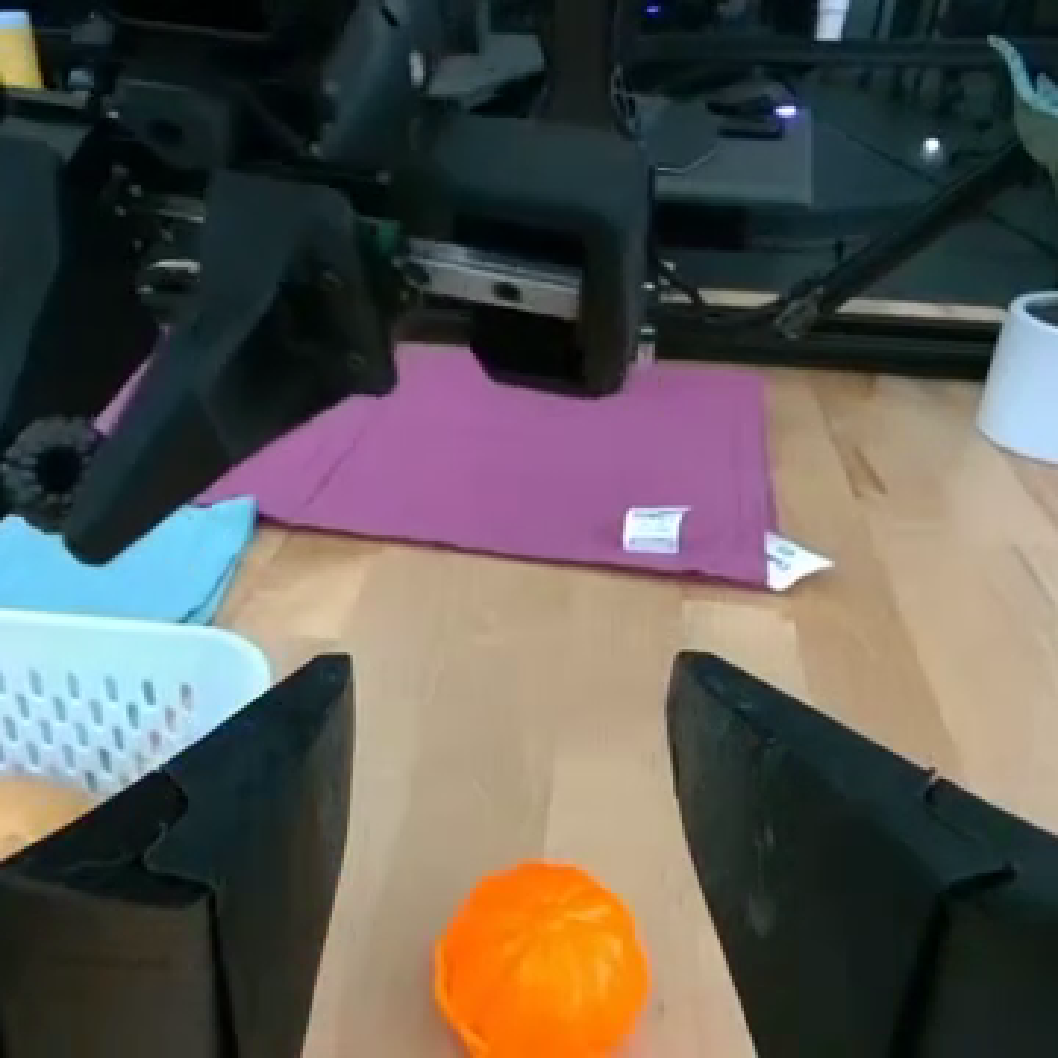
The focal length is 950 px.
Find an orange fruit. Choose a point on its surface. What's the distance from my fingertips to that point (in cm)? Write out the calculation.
Where the fingertips would meet: at (520, 705), depth ≈ 11.0 cm
Orange fruit: at (545, 956), depth ≈ 22.9 cm
Forward = object depth - fingertip depth = 22.9 - 11.0 = 11.9 cm
Right of the fingertips ≈ 1.7 cm
Down from the fingertips ≈ 8.2 cm
Total distance = √(forward² + right² + down²) = √(11.9² + 1.7² + 8.2²) = 14.6 cm
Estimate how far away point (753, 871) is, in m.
0.084
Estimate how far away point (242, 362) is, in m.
0.180
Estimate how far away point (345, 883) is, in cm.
28.9
